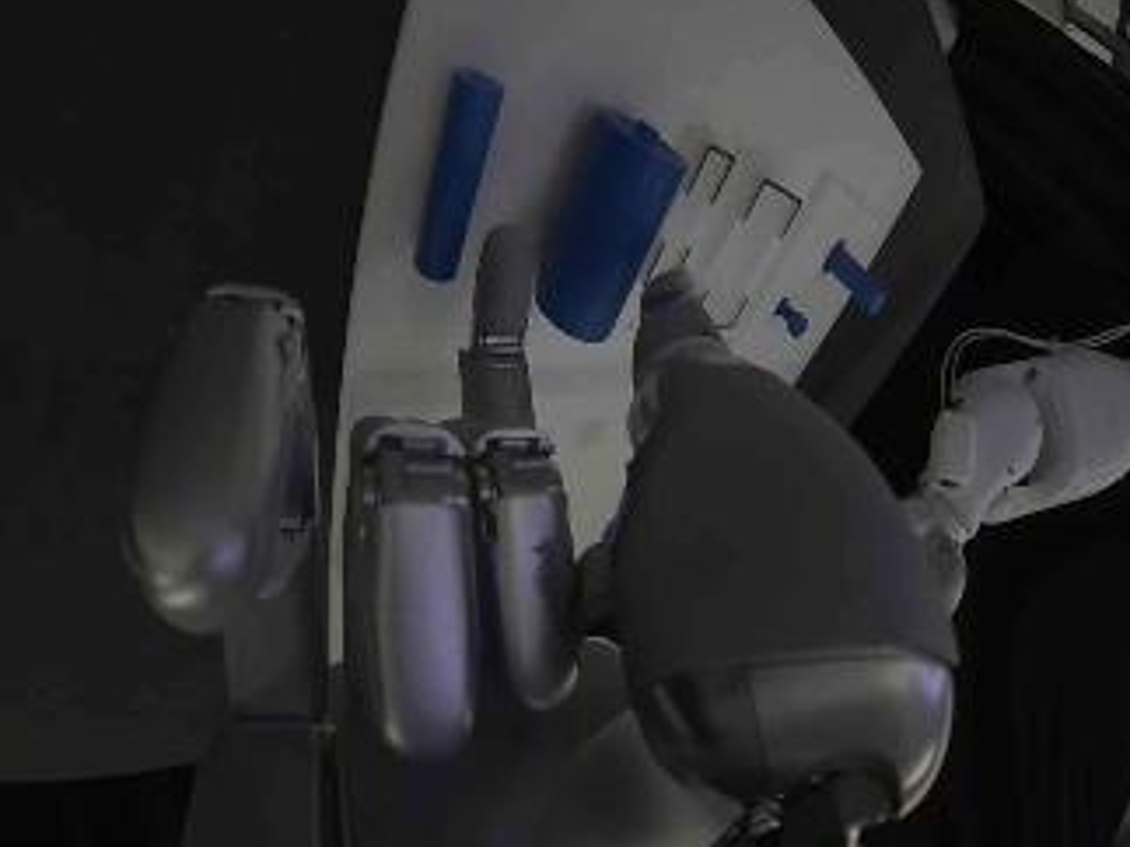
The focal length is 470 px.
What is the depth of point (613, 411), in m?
0.243
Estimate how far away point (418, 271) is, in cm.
15.0
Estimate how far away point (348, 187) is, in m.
0.126
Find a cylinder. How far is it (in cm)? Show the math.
Pixel: (624, 180)
Endpoints: (562, 211), (650, 245)
Span in pixels = √((650 - 562)² + (245 - 211)²) = 94 px
Physical span ≈ 3.0 cm
Depth = focal length · physical span / span in pixels = 470 · 3.0 / 94 = 15.0 cm
